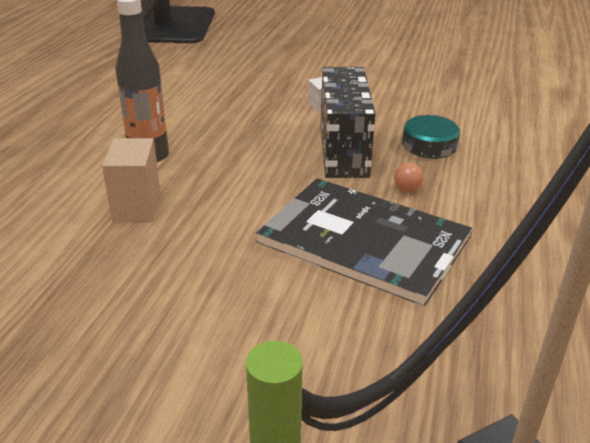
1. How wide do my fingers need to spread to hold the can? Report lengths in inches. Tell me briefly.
To fit around the can, the fingers should spread 3.3 inches.
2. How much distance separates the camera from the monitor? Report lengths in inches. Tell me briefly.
The z-distance from the camera to the monitor is 57.7 inches.
